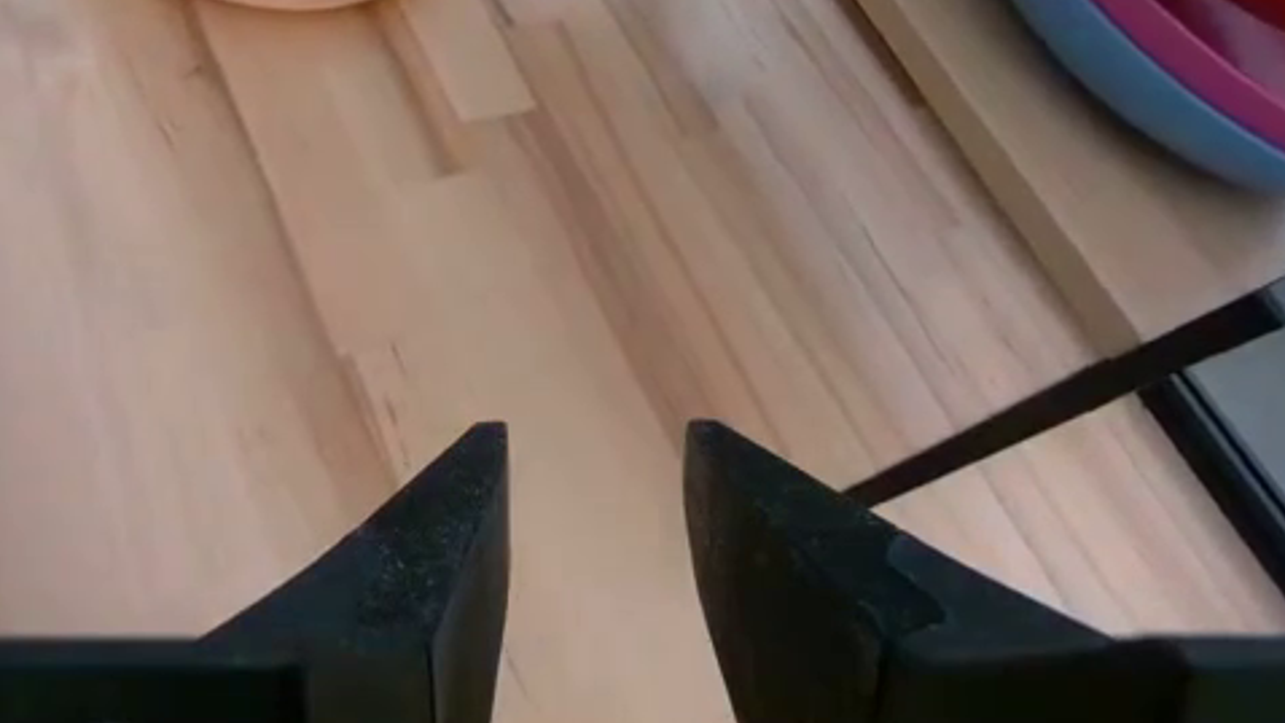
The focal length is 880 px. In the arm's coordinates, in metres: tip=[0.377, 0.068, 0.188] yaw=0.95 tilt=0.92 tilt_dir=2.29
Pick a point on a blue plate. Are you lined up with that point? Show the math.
Blue plate: pixel (1125, 57)
Where the gripper would land if it went straight down: (380, 667)
Offset right in the picture ≈ 0.182 m
Offset up in the picture ≈ 0.153 m
Picture right, in the arm's axes = (cos(yaw), sin(yaw)) = (cos(0.95), sin(0.95)) = (0.582, 0.813)
Picture up, in the arm's axes = (-sin(yaw), cos(yaw)) = (-0.813, 0.582)
Move = offset right × picture right + offset up × picture up = 0.182 × (0.582, 0.813) + 0.153 × (-0.813, 0.582) = (-0.018, 0.237) m
Target = tip + move = (0.377, 0.068) + (-0.018, 0.237) = (0.359, 0.305) m
Distance to move = √((-0.018)² + 0.237²) = 0.238 m
Lined up (within 0.02 m)? 0.238 ≥ 0.02, so no
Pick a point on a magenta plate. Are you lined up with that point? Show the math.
Magenta plate: pixel (1256, 44)
Where the gripper would land if it went straight down: (380, 667)
Offset right in the picture ≈ 0.231 m
Offset up in the picture ≈ 0.165 m
Picture right, in the arm's axes = (cos(yaw), sin(yaw)) = (cos(0.95), sin(0.95)) = (0.582, 0.813)
Picture up, in the arm's axes = (-sin(yaw), cos(yaw)) = (-0.813, 0.582)
Move = offset right × picture right + offset up × picture up = 0.231 × (0.582, 0.813) + 0.165 × (-0.813, 0.582) = (0.000, 0.284) m
Target = tip + move = (0.377, 0.068) + (0.000, 0.284) = (0.377, 0.352) m
Distance to move = √(0.000² + 0.284²) = 0.284 m
Lined up (within 0.02 m)? 0.284 ≥ 0.02, so no
